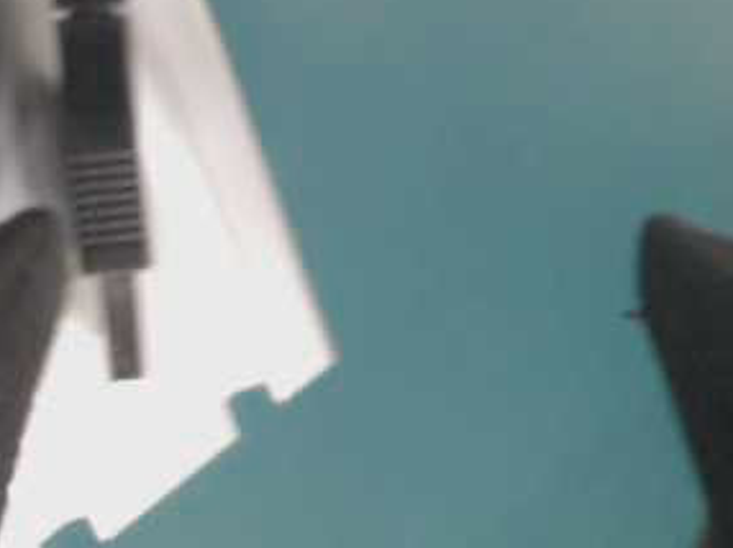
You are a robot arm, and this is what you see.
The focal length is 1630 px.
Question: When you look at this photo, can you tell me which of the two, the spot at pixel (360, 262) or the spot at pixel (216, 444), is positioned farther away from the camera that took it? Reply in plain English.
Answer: The spot at pixel (360, 262) is further away.

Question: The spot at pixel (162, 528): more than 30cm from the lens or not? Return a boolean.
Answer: false

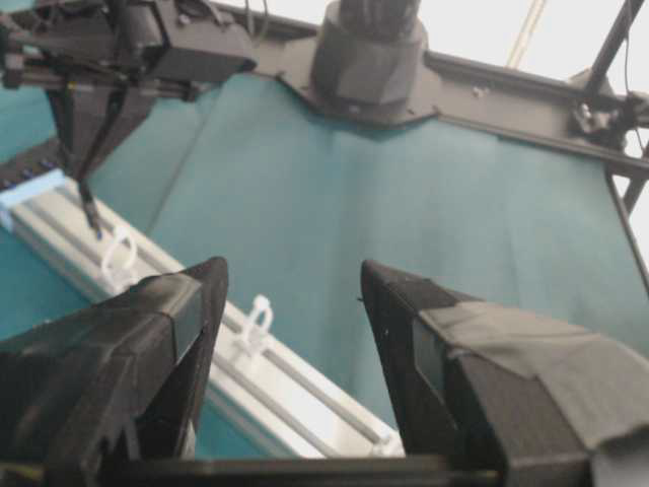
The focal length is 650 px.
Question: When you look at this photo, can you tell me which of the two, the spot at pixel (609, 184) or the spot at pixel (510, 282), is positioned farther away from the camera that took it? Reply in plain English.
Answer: The spot at pixel (609, 184) is further away.

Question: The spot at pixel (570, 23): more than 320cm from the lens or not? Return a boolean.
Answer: false

